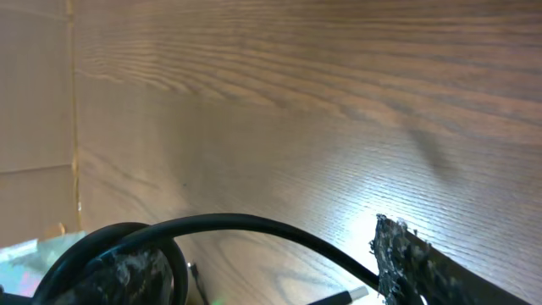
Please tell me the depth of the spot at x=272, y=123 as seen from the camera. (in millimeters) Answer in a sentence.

The estimated depth of the spot at x=272, y=123 from the camera is 332 mm.

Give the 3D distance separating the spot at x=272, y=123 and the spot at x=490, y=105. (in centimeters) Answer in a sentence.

In the real scene, the spot at x=272, y=123 and the spot at x=490, y=105 are separated by 20.7 cm, point to point.

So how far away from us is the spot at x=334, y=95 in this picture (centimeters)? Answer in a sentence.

In this image, the depth of the spot at x=334, y=95 is roughly 28.0 cm.

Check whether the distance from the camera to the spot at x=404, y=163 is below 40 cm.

Yes

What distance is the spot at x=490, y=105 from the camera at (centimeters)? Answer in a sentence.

From the lens, the spot at x=490, y=105 is about 20.4 cm away.

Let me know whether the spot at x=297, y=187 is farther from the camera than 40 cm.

No

